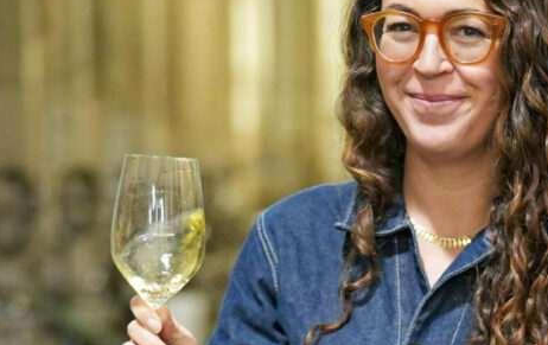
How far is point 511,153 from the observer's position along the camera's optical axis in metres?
1.40

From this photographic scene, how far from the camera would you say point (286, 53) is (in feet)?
22.8

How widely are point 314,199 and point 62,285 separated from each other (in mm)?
3819

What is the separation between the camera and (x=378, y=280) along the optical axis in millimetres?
1467

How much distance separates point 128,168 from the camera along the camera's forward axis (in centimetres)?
134

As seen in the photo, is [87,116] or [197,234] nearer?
[197,234]

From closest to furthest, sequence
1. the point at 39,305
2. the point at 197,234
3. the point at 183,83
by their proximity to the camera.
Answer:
the point at 197,234 < the point at 39,305 < the point at 183,83

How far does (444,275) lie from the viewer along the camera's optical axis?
1424 millimetres

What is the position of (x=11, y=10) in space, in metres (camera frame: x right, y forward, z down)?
(-0.85, 4.74, -0.53)

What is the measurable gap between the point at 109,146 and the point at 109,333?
0.80m

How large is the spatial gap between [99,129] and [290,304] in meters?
4.34

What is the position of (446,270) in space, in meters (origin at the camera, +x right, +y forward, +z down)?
(0.18, 1.43, 0.10)

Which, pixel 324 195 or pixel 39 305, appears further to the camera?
pixel 39 305

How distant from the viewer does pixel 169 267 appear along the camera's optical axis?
1343mm

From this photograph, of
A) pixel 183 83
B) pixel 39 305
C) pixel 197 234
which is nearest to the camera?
pixel 197 234

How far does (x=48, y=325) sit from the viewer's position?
509cm

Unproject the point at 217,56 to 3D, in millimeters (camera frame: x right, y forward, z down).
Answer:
(-262, 6743, -546)

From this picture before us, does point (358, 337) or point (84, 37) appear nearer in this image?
point (358, 337)

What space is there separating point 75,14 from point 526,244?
167 inches

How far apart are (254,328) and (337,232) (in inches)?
5.3

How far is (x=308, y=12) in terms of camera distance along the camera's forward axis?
21.9ft

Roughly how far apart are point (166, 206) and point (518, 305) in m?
0.36

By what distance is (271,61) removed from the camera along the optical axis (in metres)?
7.01
